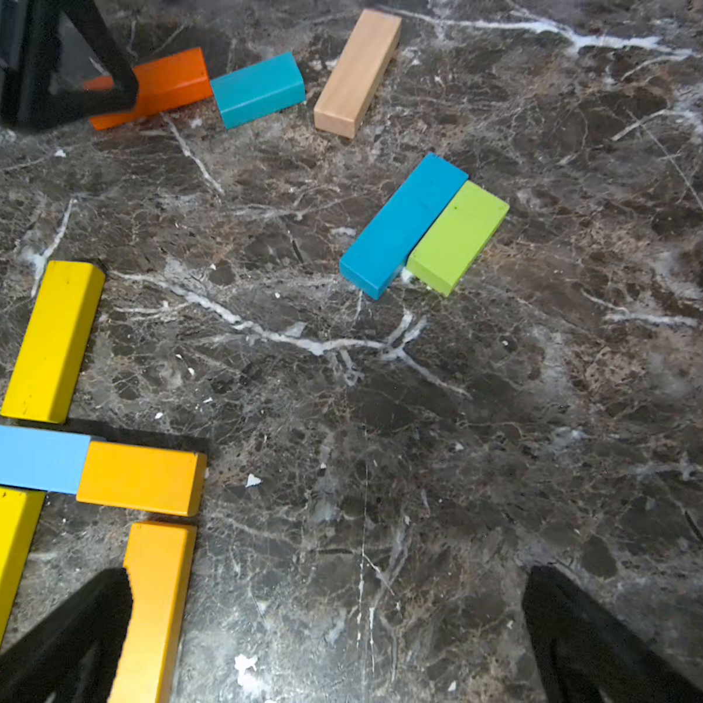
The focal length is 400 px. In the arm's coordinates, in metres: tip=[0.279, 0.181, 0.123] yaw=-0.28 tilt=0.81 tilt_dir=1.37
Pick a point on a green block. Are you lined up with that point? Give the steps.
Green block: at (458, 236)
Where the gripper would land, going straight down: (341, 547)
Gap right in the image ≈ 0.070 m
Gap up in the image ≈ 0.157 m
Image right, in the arm's axes = (cos(yaw), sin(yaw)) = (cos(-0.28), sin(-0.28)) = (0.961, -0.276)
Image up, in the arm's axes = (-sin(yaw), cos(yaw)) = (0.276, 0.961)
Move = gap right * image right + gap up * image up = 0.070 * (0.961, -0.276) + 0.157 * (0.276, 0.961) = (0.111, 0.132) m
Goal = tip + move = (0.279, 0.181) + (0.111, 0.132) = (0.390, 0.313) m
Distance to move = sqrt(0.111^2 + 0.132^2) = 0.172 m
Lined up (within 0.02 m)? 0.172 >= 0.02, so no
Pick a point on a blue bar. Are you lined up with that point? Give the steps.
Blue bar: at (403, 225)
Where the gripper would land, going straight down: (341, 547)
Gap right in the image ≈ 0.039 m
Gap up in the image ≈ 0.164 m
Image right, in the arm's axes = (cos(yaw), sin(yaw)) = (cos(-0.28), sin(-0.28)) = (0.961, -0.276)
Image up, in the arm's axes = (-sin(yaw), cos(yaw)) = (0.276, 0.961)
Move = gap right * image right + gap up * image up = 0.039 * (0.961, -0.276) + 0.164 * (0.276, 0.961) = (0.083, 0.147) m
Goal = tip + move = (0.279, 0.181) + (0.083, 0.147) = (0.362, 0.328) m
Distance to move = sqrt(0.083^2 + 0.147^2) = 0.169 m
Lined up (within 0.02 m)? 0.169 >= 0.02, so no
